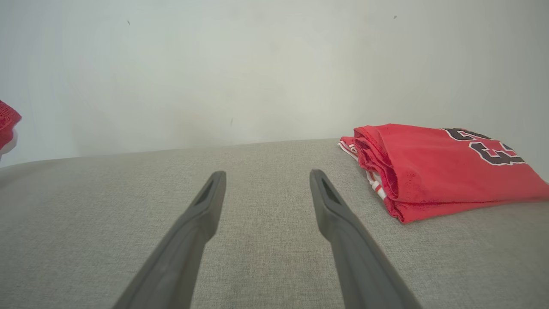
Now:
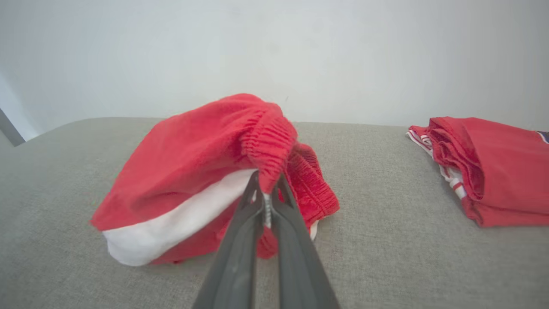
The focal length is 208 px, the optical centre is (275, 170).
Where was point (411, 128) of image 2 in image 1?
[341, 139]
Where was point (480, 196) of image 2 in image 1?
[397, 195]
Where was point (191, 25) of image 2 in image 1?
[121, 58]
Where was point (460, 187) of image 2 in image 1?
[381, 189]
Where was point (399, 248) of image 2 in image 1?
[330, 258]
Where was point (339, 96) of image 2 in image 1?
[280, 115]
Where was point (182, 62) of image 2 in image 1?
[115, 95]
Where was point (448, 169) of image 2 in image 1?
[373, 173]
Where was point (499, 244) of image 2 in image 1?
[420, 238]
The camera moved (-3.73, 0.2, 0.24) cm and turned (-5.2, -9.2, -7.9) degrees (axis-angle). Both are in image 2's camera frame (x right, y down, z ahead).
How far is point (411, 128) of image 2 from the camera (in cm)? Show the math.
In image 1: (341, 139)
Lens distortion: small
Corrected for the turn = (341, 139) rotated by (5.2, 9.2, 7.9) degrees = (387, 129)
Disparity in x = 387 - 411 = -24 px
Pixels from centre = 387 - 275 = 112 px
Depth = (focal length * move right - pixels from centre * move ahead) / disparity = (208 * (-3.73) - 112 * 0.24) / (-24) = (-775.84 - 26.88) / (-24) = -802.72 / (-24) = 33.4 cm
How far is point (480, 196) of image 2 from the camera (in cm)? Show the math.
In image 1: (397, 195)
Lens distortion: too large to triangulate
Depth: about 17.7 cm
